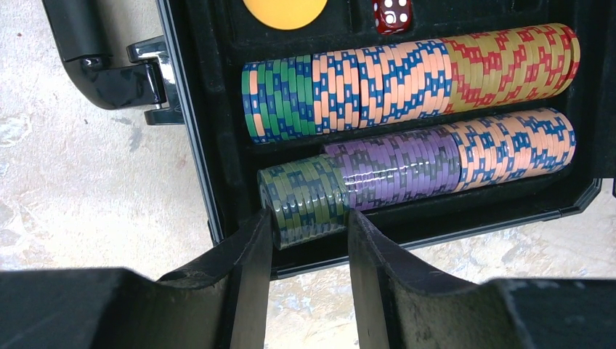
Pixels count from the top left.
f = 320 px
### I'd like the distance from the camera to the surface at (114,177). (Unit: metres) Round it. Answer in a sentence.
Relative to the camera, the surface at (114,177) sits at a depth of 0.18 m.

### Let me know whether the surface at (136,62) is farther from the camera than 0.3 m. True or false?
false

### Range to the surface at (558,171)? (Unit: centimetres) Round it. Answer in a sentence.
From the viewpoint of this photo, the surface at (558,171) is 18 cm away.

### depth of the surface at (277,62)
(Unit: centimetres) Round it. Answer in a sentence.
The surface at (277,62) lies at roughly 15 cm from the camera.

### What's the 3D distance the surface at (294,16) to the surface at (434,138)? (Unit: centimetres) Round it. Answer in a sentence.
In the real scene, the surface at (294,16) and the surface at (434,138) are separated by 10 cm, point to point.

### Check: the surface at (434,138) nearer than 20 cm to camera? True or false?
true

